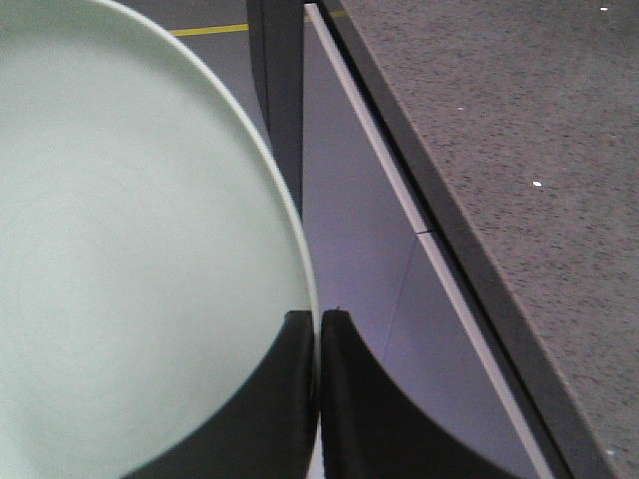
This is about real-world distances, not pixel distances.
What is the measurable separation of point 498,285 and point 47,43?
0.881 ft

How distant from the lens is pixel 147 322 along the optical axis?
5.90 inches

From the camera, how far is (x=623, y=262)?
312 millimetres

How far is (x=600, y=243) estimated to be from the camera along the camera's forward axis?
323 mm

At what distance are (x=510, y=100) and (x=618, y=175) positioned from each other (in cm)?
11.0

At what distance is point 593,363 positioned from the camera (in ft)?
0.870

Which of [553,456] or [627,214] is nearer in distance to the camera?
[553,456]

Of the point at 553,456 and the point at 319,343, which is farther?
the point at 553,456

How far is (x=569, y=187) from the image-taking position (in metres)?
0.360

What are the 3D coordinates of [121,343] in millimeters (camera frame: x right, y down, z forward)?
(-60, 39, 152)

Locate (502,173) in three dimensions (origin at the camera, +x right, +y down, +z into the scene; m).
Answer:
(0.139, -0.034, 0.369)

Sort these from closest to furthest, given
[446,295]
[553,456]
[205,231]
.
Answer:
[205,231], [553,456], [446,295]

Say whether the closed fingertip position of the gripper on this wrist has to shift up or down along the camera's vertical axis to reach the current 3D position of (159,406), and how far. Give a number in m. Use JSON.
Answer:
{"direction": "down", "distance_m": 0.026}

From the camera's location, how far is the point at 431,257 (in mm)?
395

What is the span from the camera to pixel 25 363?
15.9cm

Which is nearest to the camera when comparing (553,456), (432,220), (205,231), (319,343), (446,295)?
(319,343)

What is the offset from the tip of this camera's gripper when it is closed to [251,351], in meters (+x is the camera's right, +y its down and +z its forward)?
(-0.018, 0.008, 0.018)

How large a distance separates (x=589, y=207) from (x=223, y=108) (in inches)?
11.98

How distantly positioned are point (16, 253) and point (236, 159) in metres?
0.082

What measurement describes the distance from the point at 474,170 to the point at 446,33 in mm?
207

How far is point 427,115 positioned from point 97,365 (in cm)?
33.6

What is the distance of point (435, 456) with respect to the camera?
2.45 inches

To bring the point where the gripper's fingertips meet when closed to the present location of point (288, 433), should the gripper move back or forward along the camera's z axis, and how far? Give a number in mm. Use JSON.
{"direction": "back", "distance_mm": 52}

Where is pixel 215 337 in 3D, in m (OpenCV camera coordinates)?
(-0.029, 0.035, 0.143)

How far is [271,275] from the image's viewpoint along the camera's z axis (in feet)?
0.448

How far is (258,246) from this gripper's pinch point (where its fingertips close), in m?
0.032

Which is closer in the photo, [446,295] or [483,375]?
[483,375]
